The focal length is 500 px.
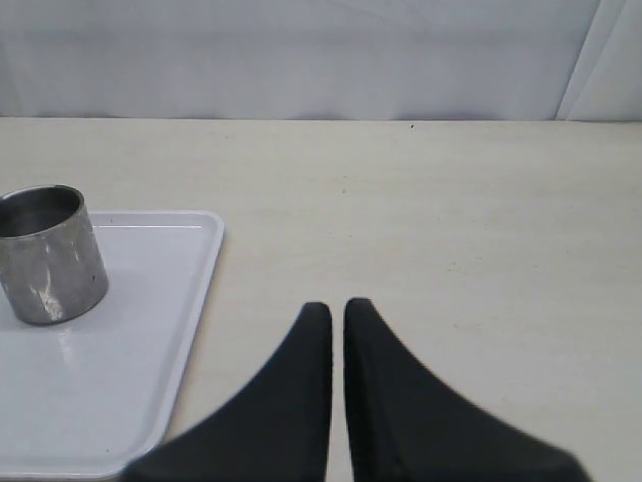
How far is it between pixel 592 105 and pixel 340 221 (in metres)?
0.427

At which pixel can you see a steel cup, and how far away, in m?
(46,255), 0.353 m

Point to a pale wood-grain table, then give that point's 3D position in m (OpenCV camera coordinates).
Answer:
(452, 198), at (0.138, -0.044, 0.533)

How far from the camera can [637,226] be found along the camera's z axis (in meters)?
0.498

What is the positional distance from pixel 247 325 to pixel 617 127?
1.970ft

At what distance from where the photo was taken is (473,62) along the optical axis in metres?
0.646

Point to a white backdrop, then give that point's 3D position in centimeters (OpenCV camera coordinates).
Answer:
(299, 54), at (-2.8, -23.8, 64.0)

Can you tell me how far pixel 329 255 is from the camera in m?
0.452

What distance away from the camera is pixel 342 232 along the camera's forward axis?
0.480 m

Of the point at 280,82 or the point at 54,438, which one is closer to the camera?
the point at 54,438

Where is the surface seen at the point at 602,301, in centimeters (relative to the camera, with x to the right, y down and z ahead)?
(22.3, 4.8, 41.0)

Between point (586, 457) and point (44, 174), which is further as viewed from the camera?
point (44, 174)

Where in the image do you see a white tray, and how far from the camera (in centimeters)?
(145,343), 36.6 centimeters

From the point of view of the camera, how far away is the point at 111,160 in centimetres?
58.5

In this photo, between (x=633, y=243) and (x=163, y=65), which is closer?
(x=633, y=243)

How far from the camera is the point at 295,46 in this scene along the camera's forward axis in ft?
2.077

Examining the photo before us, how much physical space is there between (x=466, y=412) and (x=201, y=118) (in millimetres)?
681

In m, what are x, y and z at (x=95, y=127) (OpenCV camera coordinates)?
(-0.295, -0.148, 0.658)

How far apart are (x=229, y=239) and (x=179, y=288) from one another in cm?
7.2

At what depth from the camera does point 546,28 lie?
0.621 meters

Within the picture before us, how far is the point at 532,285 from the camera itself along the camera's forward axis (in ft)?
1.391
